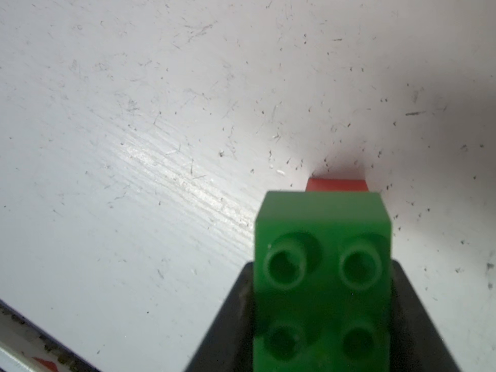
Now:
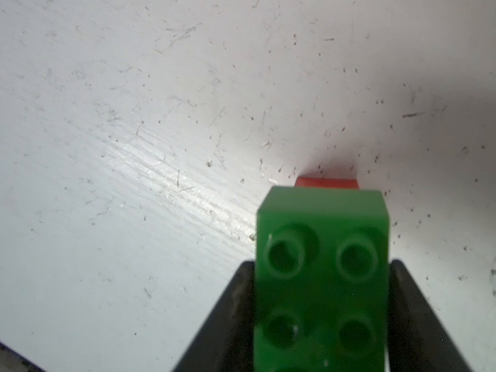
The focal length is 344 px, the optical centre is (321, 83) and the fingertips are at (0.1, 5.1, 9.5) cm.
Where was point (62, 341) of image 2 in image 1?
[79, 317]
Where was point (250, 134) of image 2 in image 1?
[261, 127]
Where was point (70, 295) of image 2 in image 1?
[87, 274]
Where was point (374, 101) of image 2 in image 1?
[379, 99]
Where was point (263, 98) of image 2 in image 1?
[273, 93]
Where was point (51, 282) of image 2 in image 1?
[70, 260]
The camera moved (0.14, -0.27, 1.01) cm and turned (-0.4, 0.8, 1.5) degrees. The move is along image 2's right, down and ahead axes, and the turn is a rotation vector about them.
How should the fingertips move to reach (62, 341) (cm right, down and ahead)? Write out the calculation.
Match in image 1: (79, 317)
Lens distortion: small, but non-square pixels can throw off triangulation
Depth by eye ≈ 18.1 cm
Right of the camera ≈ -13.7 cm
Down from the camera ≈ 12.7 cm
Offset = (right, down, depth) − fingertips = (-13.7, 12.7, 18.1) − (0.1, 5.1, 9.5) = (-13.8, 7.6, 8.6) cm
Between the fingers? no
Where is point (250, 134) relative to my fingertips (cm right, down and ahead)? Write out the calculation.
Match in image 1: (261, 127)
Lens distortion: small
Without the rotation = (261, 127) rotated by (0.4, -0.8, -1.5) degrees = (257, 126)
Shift in y = 126 − 134 = -8 px, too small to triangulate
Depth by eye ≈ 18.1 cm
Right of the camera ≈ -3.7 cm
Down from the camera ≈ 2.5 cm
Offset = (right, down, depth) − fingertips = (-3.7, 2.5, 18.1) − (0.1, 5.1, 9.5) = (-3.8, -2.6, 8.6) cm
Between the fingers? no
